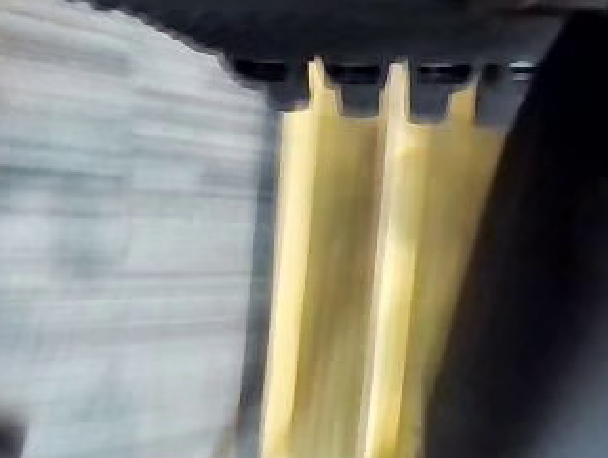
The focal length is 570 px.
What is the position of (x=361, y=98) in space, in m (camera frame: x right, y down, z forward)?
(0.011, -0.026, 0.112)

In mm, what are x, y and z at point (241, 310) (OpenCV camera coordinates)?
(-72, 94, 701)

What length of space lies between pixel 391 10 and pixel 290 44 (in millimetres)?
20

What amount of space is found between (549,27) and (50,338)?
63.2 cm

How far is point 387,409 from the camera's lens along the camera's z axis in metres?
0.45

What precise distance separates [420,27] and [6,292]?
0.60 m

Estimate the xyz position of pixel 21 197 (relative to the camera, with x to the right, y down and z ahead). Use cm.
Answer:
(-25.8, -3.2, 58.0)

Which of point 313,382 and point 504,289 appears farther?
point 313,382

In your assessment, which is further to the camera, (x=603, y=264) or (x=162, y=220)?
(x=162, y=220)

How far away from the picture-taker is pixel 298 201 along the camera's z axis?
0.60 metres

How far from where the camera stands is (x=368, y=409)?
458 millimetres

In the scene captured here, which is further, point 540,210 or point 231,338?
point 231,338

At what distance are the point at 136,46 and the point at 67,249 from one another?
212 mm

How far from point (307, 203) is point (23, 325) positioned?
28.9 cm

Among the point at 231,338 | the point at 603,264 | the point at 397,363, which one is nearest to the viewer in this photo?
the point at 603,264

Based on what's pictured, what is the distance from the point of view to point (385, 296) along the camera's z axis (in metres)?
0.43

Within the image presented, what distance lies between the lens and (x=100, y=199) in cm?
61.1

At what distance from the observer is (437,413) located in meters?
0.07

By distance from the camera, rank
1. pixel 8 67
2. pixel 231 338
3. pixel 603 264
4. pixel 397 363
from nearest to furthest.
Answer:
pixel 603 264, pixel 397 363, pixel 8 67, pixel 231 338

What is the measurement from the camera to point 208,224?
666mm

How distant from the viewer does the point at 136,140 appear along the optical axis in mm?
617

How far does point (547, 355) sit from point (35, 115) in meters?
0.60

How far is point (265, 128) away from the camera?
0.68 meters
